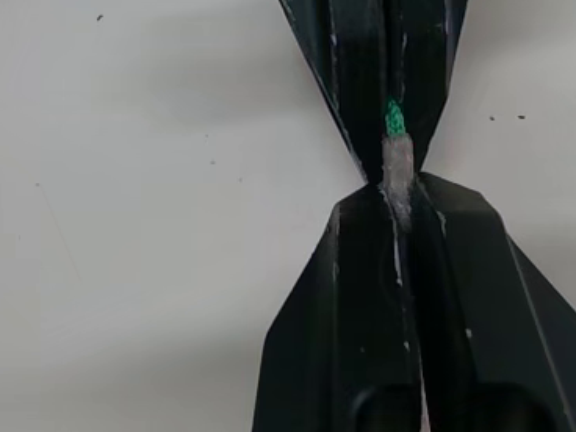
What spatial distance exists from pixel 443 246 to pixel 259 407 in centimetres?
2.8

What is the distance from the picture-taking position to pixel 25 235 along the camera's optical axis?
0.126m

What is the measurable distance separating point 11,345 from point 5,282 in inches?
0.47

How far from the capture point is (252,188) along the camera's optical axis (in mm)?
123

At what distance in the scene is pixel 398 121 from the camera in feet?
0.302

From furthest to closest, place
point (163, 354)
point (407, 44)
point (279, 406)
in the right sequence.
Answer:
point (163, 354) > point (407, 44) > point (279, 406)

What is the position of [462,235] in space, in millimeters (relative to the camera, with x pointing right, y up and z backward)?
(21, -2, -74)

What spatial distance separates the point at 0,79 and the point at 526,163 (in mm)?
112

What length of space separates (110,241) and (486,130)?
7.8cm

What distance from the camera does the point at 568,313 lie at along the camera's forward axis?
0.216 ft

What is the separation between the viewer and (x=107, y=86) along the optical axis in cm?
13.2

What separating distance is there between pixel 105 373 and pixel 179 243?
0.027m

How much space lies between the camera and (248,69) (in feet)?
0.423

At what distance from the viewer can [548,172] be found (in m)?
0.118

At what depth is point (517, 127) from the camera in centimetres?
12.1

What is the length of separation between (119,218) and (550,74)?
0.305 ft

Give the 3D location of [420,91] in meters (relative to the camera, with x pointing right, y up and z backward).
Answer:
(0.020, 0.019, -0.092)

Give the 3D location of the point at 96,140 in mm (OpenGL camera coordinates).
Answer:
(-39, 16, -129)

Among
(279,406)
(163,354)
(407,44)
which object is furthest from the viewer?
(163,354)

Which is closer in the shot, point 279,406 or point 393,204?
point 279,406

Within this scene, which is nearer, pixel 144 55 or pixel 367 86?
pixel 367 86

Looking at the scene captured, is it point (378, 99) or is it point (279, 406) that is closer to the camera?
point (279, 406)

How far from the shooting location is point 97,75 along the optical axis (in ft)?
0.434
